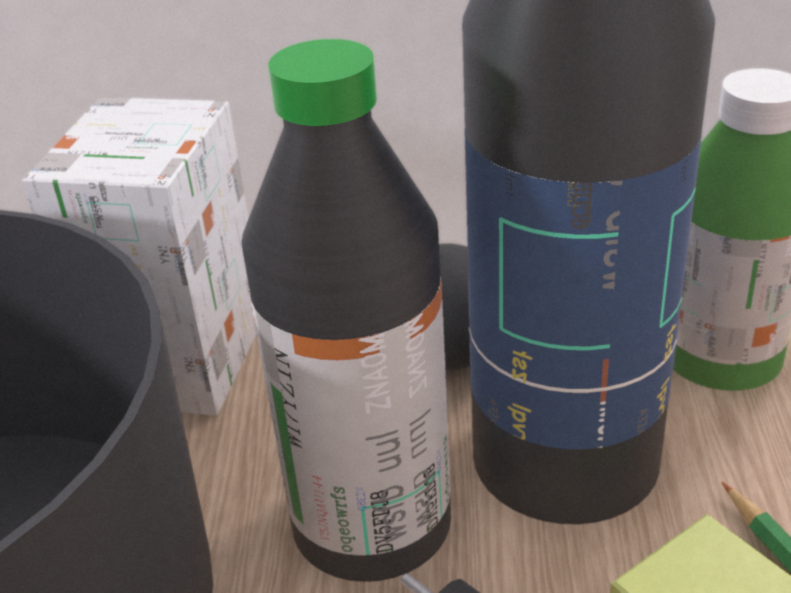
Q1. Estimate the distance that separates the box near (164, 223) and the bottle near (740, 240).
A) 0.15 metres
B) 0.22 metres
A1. B

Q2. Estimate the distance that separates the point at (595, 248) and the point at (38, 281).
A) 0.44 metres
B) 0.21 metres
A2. B

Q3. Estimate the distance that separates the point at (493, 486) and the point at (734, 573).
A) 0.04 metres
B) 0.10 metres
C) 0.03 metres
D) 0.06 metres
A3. B

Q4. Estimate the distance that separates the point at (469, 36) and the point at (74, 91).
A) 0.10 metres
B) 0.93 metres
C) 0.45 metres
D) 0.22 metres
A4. C

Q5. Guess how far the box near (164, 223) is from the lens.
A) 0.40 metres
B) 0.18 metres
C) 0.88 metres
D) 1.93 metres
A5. A

